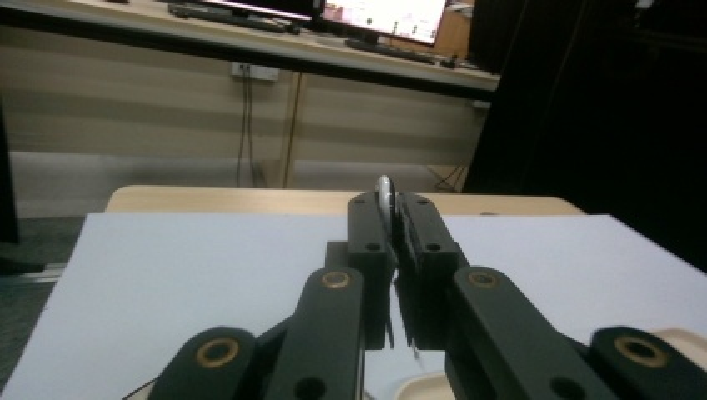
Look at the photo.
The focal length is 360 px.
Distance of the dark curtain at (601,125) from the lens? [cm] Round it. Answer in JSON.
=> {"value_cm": 127}
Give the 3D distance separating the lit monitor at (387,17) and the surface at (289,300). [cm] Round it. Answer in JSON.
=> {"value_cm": 166}
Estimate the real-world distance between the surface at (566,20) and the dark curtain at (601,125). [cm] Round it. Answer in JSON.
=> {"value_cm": 38}
